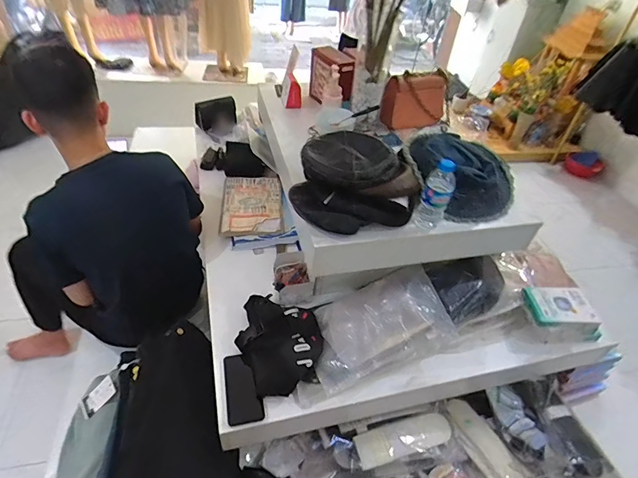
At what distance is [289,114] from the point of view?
1.318 m

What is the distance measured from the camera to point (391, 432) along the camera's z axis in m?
1.056

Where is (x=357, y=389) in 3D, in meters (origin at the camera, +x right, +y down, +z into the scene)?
(0.090, 0.354, 0.925)

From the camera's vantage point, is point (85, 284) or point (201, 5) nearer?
point (85, 284)

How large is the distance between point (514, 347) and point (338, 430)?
1.700 ft

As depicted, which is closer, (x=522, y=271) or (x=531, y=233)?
(x=531, y=233)

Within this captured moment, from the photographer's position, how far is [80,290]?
3.667ft

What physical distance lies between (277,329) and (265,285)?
226 mm

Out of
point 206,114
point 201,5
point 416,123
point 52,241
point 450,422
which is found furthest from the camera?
point 201,5

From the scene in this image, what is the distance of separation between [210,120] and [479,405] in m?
1.493

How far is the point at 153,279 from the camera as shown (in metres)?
1.102

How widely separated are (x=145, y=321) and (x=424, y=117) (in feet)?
3.495

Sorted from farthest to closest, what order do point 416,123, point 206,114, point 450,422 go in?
point 206,114
point 416,123
point 450,422

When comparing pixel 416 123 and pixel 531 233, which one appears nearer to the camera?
pixel 531 233

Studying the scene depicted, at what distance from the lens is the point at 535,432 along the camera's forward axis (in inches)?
42.88

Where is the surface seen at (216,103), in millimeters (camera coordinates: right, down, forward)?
(-439, -580, 1686)

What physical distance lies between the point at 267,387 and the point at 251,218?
0.574 meters

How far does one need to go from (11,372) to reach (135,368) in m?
0.871

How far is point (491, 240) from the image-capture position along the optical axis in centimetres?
101.0

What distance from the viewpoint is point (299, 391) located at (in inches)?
35.82

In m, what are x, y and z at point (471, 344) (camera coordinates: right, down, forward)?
(0.400, 0.277, 1.036)

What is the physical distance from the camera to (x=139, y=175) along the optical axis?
1.090m

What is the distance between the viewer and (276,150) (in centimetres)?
124.2
